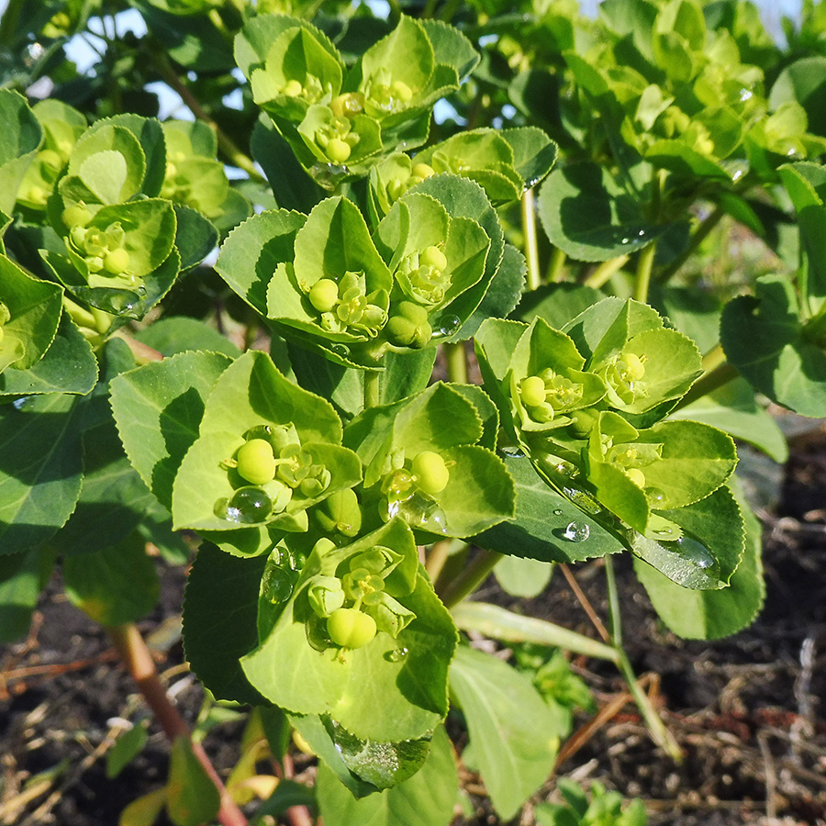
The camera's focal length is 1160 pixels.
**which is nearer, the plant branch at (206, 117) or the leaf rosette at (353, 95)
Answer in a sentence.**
Of the plant branch at (206, 117) and the leaf rosette at (353, 95), the lower depth value goes to the leaf rosette.

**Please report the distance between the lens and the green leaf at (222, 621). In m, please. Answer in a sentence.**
In camera coordinates, the green leaf at (222, 621) has a depth of 0.09m.

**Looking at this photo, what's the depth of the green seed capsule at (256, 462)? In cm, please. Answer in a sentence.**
The green seed capsule at (256, 462) is at a depth of 8cm.

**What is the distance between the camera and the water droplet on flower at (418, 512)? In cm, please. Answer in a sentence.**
The distance from the camera to the water droplet on flower at (418, 512) is 8cm.

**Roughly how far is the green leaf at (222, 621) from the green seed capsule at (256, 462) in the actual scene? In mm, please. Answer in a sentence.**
distance from the green leaf at (222, 621) to the green seed capsule at (256, 462) is roughly 18mm

